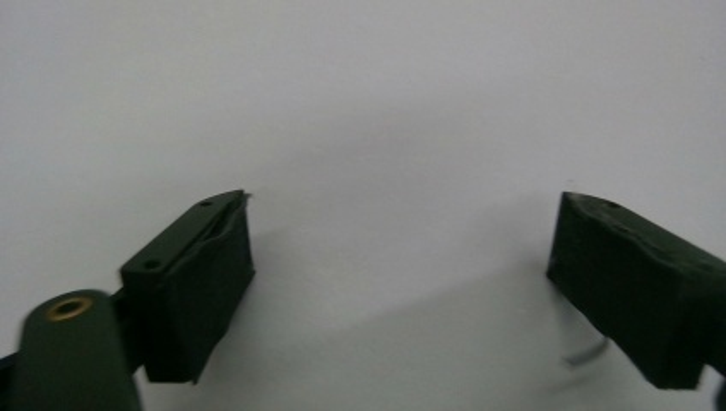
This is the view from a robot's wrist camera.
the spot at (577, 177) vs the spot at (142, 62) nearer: the spot at (577, 177)
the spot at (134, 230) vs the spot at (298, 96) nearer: the spot at (134, 230)
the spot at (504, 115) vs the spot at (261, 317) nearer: the spot at (261, 317)
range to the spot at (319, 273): 11cm
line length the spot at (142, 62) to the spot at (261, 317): 12cm
